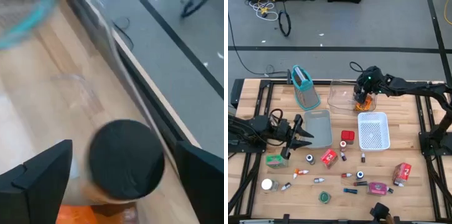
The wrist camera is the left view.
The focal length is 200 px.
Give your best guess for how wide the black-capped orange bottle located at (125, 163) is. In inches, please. 1.7
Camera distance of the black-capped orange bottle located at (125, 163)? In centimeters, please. 10.8
